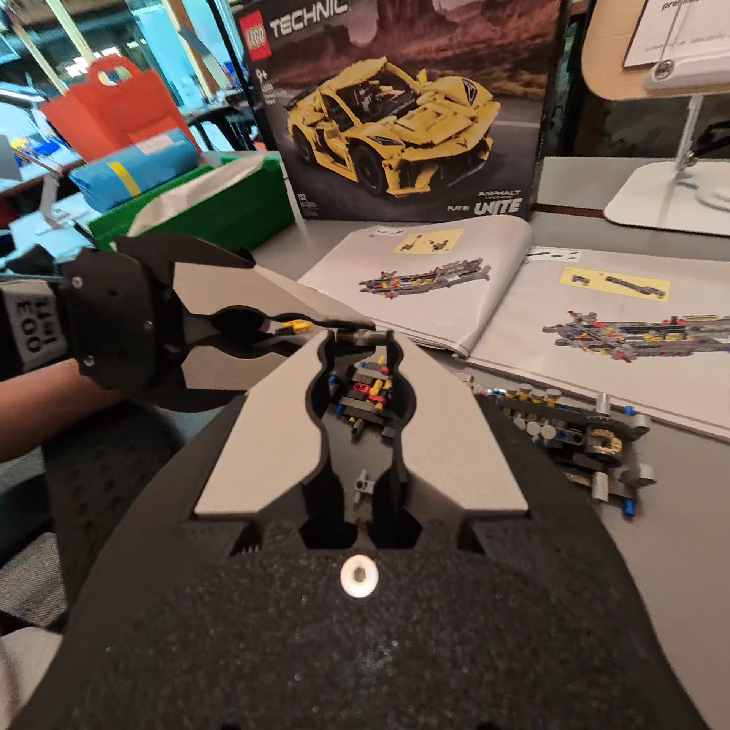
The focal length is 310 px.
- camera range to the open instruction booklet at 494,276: 0.30 meters
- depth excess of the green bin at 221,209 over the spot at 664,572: 0.31 meters
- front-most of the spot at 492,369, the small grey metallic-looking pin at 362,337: the small grey metallic-looking pin at 362,337
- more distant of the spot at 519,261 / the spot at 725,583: the spot at 519,261
